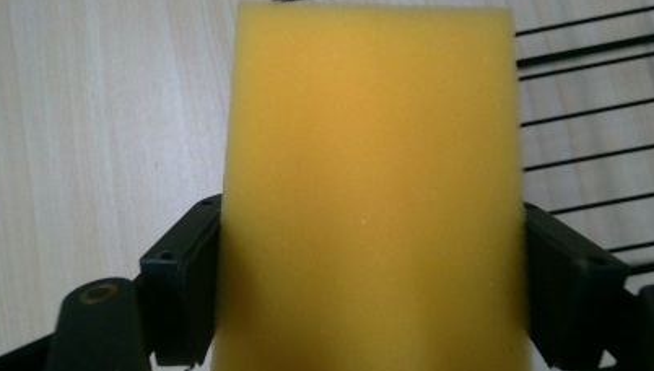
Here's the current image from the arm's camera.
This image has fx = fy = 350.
At which pixel can you see a sponge, and how far away, in cm?
(373,194), 7.7 cm

Is point (311,59) more remote from the camera than point (130,147)? Yes or no?
no

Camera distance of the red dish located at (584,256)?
There isn't a red dish in this view.

Report the depth value at point (5,31).
18.6 cm

